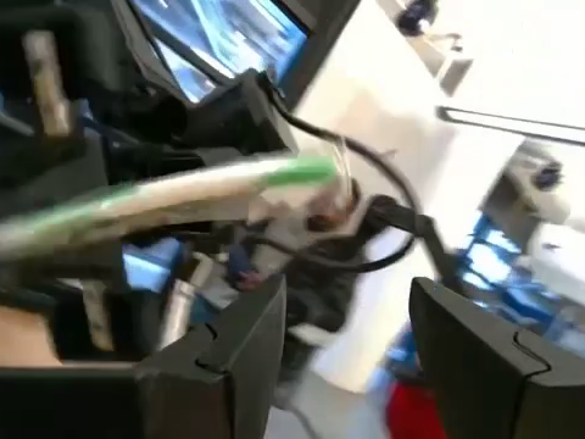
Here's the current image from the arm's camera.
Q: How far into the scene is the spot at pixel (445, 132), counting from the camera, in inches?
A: 134.5 inches
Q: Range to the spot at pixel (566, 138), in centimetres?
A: 290.1 centimetres
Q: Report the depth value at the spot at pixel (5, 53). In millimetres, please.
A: 203 millimetres
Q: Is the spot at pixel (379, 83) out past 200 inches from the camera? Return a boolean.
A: false
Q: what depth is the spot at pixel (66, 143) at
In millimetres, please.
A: 206 millimetres
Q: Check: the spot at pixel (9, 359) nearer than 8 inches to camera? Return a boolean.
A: false
